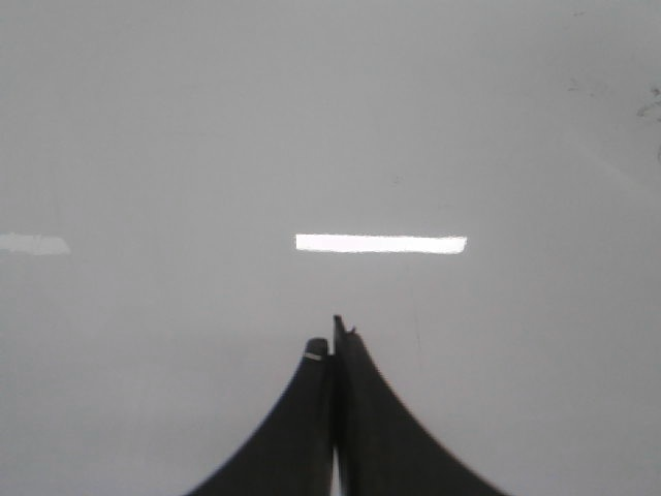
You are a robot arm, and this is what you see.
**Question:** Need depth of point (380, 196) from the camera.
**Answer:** 36.3 cm.

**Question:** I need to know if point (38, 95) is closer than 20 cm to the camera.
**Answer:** No.

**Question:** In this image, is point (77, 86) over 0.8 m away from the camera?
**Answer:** No.

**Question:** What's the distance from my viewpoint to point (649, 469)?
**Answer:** 34.2 cm.

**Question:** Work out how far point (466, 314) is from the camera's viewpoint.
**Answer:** 35.3 cm.

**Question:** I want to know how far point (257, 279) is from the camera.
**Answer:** 35.8 cm.

